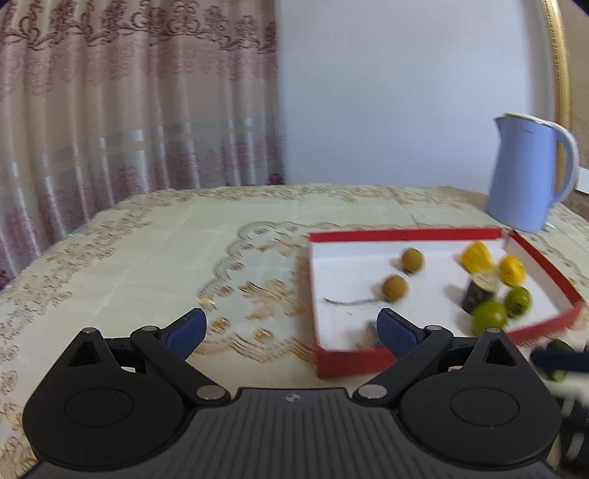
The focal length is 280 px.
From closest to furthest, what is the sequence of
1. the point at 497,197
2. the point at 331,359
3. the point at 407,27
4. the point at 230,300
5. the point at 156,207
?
the point at 331,359
the point at 230,300
the point at 497,197
the point at 156,207
the point at 407,27

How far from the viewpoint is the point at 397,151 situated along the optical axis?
3.579ft

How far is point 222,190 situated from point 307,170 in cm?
75.3

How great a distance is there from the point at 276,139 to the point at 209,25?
660 millimetres

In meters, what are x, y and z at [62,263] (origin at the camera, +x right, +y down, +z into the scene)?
(-0.384, 0.031, 0.339)

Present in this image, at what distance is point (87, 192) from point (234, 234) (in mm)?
547

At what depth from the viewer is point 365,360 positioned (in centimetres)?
17.4

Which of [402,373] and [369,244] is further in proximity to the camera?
[369,244]

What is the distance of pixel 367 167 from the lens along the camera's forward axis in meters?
1.18

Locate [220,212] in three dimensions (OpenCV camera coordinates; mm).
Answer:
(-135, -61, 503)

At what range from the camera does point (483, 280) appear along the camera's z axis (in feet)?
0.74

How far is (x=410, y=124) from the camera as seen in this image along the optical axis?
1.01 metres

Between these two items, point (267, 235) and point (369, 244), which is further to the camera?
point (267, 235)

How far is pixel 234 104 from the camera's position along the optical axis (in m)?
1.07

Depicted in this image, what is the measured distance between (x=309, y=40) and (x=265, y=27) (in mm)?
237

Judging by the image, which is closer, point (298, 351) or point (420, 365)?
point (420, 365)

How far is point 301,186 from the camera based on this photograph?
62.2 cm

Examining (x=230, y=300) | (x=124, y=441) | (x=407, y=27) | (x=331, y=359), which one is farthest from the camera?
(x=407, y=27)

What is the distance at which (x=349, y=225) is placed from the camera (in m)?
0.43

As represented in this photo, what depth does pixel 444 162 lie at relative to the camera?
1021 mm

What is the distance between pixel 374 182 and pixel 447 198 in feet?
2.17

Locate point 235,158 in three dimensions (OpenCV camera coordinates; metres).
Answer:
(-0.251, -0.381, 1.159)

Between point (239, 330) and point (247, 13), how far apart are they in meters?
1.29
